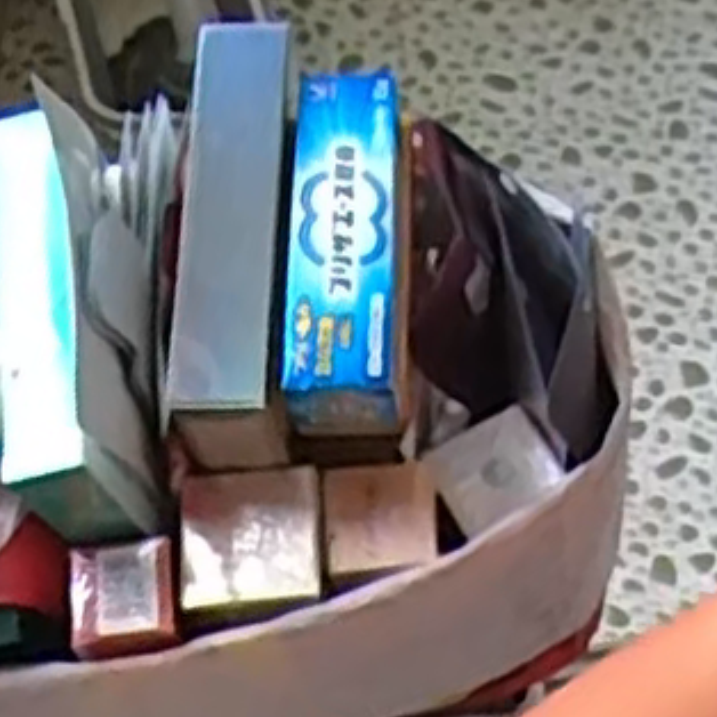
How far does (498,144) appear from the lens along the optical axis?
1.895m

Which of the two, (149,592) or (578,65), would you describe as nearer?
(149,592)

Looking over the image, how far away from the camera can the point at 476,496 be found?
46.6cm

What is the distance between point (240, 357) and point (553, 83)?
1648mm

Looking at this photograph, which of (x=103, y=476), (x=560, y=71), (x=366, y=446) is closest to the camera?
(x=103, y=476)

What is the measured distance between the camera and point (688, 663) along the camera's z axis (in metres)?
0.347

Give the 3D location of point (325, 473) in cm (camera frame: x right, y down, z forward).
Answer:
(-1.0, 3.5, 44.8)

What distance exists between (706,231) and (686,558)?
0.464 metres

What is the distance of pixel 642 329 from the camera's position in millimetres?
1734

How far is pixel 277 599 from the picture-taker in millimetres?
426

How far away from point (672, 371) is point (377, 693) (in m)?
1.270

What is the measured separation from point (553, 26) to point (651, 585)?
2.884ft

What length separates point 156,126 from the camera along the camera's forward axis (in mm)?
457

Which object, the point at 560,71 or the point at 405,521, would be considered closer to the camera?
the point at 405,521

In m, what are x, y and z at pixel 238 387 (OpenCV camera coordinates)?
(-0.033, 0.008, 0.405)

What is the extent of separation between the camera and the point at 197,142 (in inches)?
17.53

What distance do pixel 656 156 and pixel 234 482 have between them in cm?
155.7

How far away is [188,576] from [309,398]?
69 mm

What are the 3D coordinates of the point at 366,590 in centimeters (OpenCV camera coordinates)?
(0.2, 6.6, 42.7)

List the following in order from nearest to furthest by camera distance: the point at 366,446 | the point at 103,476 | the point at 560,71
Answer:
1. the point at 103,476
2. the point at 366,446
3. the point at 560,71

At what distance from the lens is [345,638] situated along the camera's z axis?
1.435 feet

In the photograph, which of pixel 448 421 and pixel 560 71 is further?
pixel 560 71

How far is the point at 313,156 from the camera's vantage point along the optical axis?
44.1 cm
